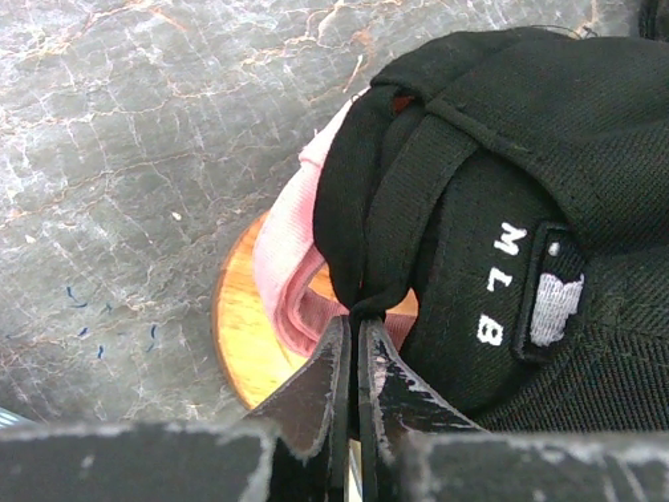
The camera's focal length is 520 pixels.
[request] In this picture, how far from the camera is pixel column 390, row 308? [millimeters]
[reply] 132 millimeters
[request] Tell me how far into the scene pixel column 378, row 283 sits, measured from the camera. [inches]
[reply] 5.3 inches
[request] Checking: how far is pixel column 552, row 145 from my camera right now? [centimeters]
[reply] 11.1 centimeters
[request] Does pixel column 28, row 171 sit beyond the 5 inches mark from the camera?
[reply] yes
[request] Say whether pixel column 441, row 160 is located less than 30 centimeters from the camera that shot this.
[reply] yes
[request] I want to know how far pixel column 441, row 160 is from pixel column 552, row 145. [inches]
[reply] 1.0 inches
